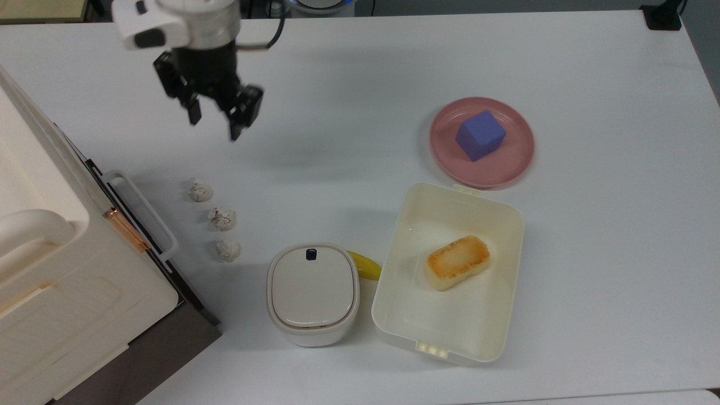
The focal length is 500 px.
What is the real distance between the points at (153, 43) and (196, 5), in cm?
6.5
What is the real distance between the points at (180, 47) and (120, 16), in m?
0.065
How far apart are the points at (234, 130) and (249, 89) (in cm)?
8.5
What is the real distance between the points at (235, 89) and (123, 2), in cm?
15.0
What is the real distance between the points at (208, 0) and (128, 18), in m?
0.086
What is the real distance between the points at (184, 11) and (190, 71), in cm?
8.8
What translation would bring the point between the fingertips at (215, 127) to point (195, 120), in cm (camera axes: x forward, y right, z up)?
-0.3, -2.7, 1.0
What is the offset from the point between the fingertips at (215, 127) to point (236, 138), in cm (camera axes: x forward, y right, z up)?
-1.3, 3.3, -1.6
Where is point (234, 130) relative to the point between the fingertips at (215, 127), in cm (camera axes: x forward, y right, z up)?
-2.3, 3.3, -0.7
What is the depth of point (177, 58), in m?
0.563
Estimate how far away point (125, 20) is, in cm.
50.4
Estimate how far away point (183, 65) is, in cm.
56.8
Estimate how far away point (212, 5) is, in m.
0.498
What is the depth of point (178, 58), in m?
0.563
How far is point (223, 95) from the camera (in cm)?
62.6
